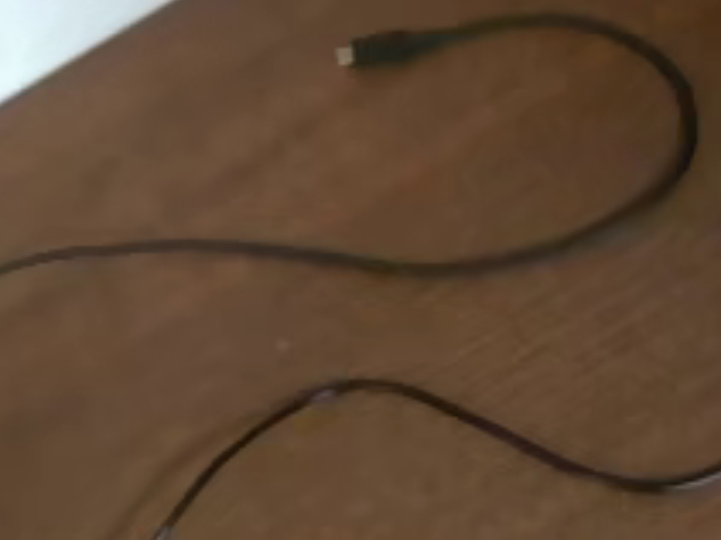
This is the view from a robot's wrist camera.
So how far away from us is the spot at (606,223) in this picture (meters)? Around 0.412 m
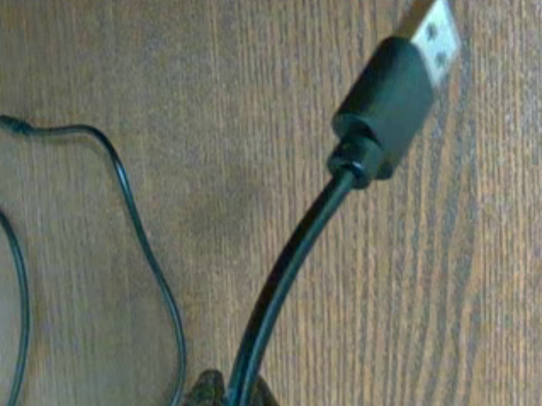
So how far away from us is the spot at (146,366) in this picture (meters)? Around 0.247 m
